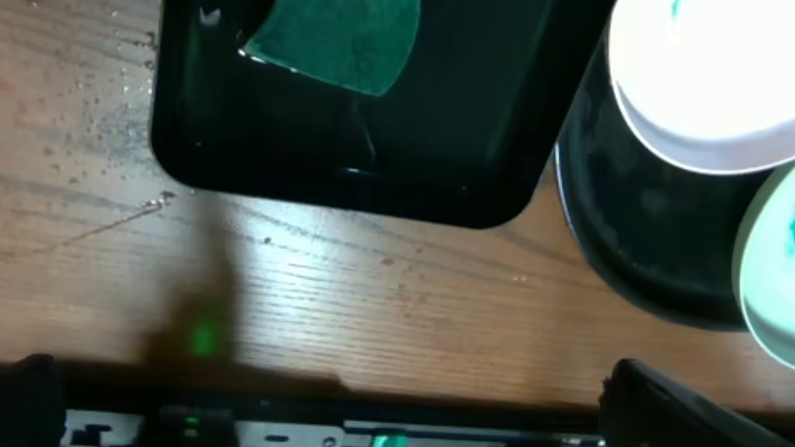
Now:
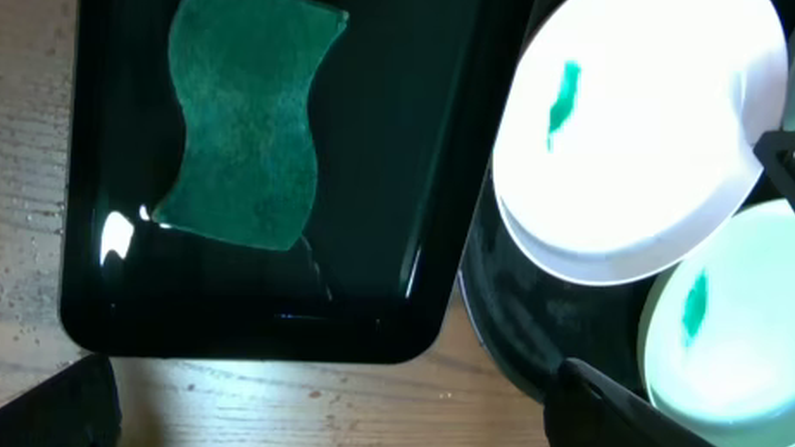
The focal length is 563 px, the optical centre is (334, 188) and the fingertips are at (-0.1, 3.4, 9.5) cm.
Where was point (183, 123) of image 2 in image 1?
out of view
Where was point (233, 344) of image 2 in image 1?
[314, 190]
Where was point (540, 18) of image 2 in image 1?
out of view
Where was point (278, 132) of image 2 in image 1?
out of view
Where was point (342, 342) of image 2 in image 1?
[425, 201]
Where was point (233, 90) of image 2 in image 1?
out of view
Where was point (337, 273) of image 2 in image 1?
[424, 131]
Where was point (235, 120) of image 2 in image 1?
out of view
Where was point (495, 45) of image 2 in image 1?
out of view
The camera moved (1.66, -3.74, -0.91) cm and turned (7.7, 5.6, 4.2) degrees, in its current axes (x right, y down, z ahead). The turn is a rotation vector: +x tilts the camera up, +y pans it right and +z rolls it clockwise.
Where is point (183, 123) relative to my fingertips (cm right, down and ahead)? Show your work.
In image 1: out of view, so can't triangulate
Depth by eye ≈ 25.1 cm
Right of the camera = (x − centre x) × depth ÷ focal length = (183 − 334) × 25.1 ÷ 563 = -6.7 cm
Down from the camera = (y − centre y) × depth ÷ focal length = (123 − 188) × 25.1 ÷ 563 = -2.9 cm
Offset = (right, down, depth) − fingertips = (-6.7, -2.9, 25.1) − (-0.1, 3.4, 9.5) = (-6.6, -6.3, 15.6) cm
Between the fingers? no
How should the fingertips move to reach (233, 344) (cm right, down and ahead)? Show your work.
In image 1: (314, 190)
Lens distortion: small
Without the rotation = (314, 190) rotated by (-7.7, -5.6, -4.2) degrees = (261, 270)
Parallax in y = 270 − 344 = -74 px
Pixels from centre = 270 − 188 = 82 px
Depth = (focal length × move down − pixels from centre × move ahead) ÷ parallax = (563 × (-3.74) − 82 × (-0.91)) ÷ (-74) = (-2105.62 − (-74.62)) ÷ (-74) = -2031 ÷ (-74) = 27.4 cm
Right of the camera = (x − centre x) × depth ÷ focal length = (233 − 334) × 27.4 ÷ 563 = -4.9 cm
Down from the camera = (y − centre y) × depth ÷ focal length = (344 − 188) × 27.4 ÷ 563 = 7.6 cm
Offset = (right, down, depth) − fingertips = (-4.9, 7.6, 27.4) − (-0.1, 3.4, 9.5) = (-4.8, 4.2, 17.9) cm
Between the fingers? no
